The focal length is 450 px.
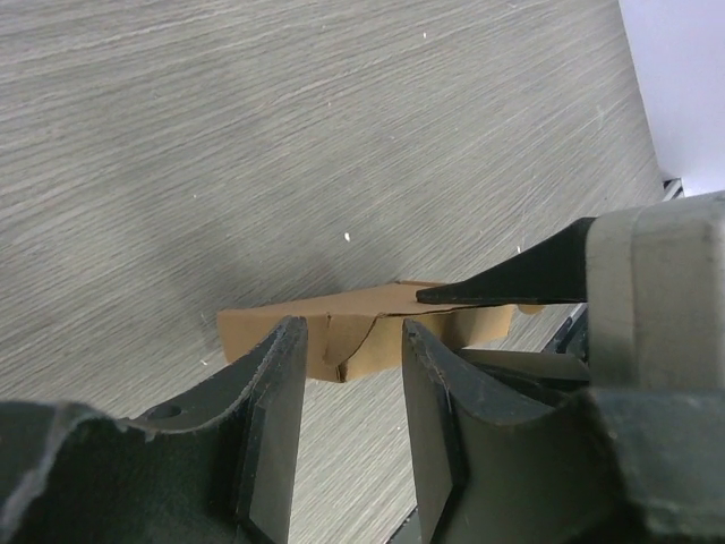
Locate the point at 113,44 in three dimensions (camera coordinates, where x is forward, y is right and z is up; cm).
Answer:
(20.7, -11.7, 10.8)

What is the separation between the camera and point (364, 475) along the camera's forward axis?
0.937 ft

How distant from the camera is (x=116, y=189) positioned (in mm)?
205

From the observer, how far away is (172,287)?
0.719ft

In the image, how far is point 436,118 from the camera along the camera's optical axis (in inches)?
13.27

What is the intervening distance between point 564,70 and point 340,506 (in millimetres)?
456

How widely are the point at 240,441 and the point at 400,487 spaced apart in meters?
0.271

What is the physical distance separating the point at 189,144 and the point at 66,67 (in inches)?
2.32

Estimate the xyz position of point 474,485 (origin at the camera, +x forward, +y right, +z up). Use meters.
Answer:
(0.061, 0.015, -0.029)

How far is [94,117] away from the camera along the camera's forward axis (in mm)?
201

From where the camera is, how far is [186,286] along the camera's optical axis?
0.223 meters

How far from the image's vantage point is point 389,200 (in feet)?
1.004

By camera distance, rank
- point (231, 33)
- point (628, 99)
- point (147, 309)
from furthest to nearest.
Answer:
point (628, 99) → point (231, 33) → point (147, 309)

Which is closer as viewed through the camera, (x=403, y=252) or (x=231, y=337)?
(x=231, y=337)

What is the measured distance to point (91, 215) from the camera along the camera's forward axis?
0.199m

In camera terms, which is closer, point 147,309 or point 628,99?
point 147,309

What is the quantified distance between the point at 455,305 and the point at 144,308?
14.6cm

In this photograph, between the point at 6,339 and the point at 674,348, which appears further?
the point at 6,339

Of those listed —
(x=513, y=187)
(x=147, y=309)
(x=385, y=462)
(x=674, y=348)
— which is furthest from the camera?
(x=513, y=187)

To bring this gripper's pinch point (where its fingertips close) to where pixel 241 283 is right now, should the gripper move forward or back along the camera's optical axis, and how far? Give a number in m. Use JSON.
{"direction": "forward", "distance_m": 0.092}

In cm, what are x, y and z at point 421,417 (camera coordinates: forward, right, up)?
(10.2, 1.3, -3.3)

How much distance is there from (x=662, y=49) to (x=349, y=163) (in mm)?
520

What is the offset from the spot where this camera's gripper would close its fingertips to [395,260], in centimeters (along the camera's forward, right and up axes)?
(15.9, 2.6, 2.8)

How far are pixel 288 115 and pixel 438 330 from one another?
157 millimetres

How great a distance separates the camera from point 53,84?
192 millimetres

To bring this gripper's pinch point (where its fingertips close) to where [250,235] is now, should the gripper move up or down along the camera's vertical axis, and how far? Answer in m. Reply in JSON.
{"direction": "up", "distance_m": 0.040}

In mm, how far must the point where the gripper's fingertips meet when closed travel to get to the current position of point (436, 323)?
54
